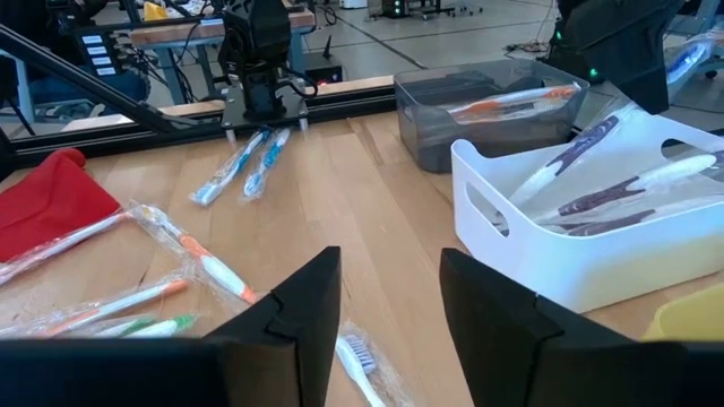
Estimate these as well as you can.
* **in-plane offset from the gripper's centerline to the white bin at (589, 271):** right: 5.0 in, then down: 2.4 in
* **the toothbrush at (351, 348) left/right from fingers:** left: 0.6 in
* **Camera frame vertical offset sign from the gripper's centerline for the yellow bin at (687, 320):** down
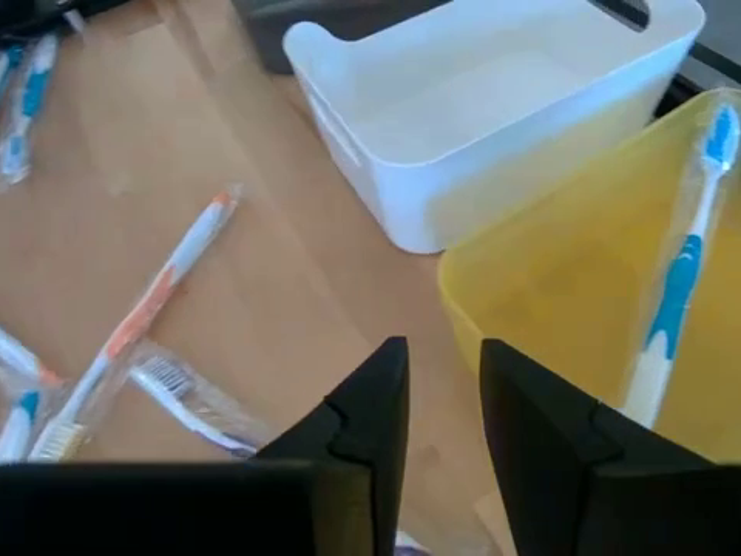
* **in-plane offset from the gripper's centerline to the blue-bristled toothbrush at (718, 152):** right: 5.3 in, then up: 1.1 in
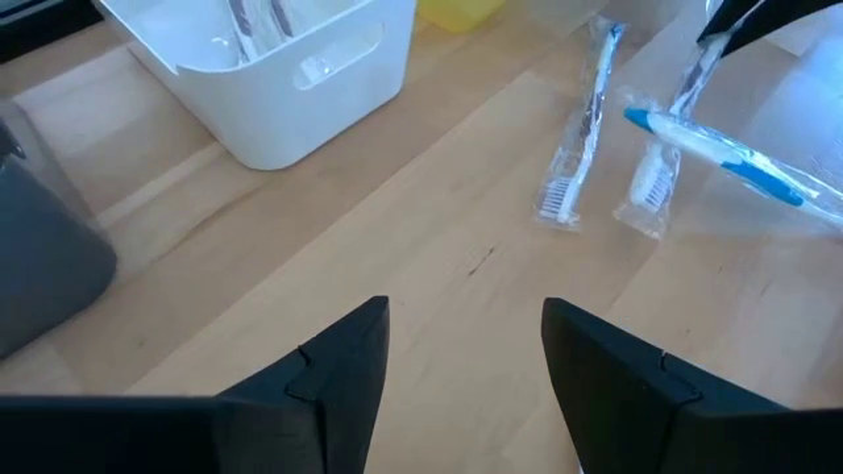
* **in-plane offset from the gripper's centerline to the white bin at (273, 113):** left: 3.4 in, then up: 1.7 in
